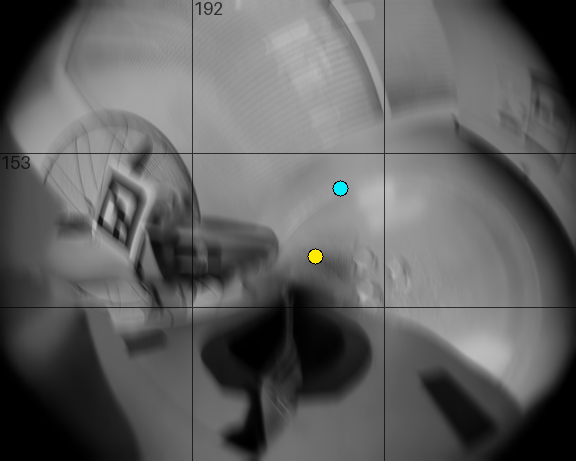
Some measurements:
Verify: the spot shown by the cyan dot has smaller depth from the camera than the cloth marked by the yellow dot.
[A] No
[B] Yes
[A]
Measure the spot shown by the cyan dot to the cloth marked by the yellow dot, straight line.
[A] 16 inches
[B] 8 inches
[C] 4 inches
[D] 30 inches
[C]
